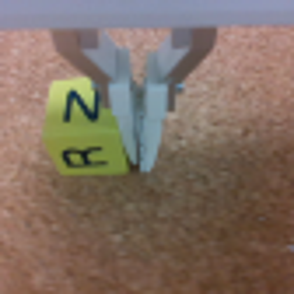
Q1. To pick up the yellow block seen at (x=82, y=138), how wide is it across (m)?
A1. 0.032

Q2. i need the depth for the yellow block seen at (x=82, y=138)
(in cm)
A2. 15.7

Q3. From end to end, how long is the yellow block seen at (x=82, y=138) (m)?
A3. 0.045

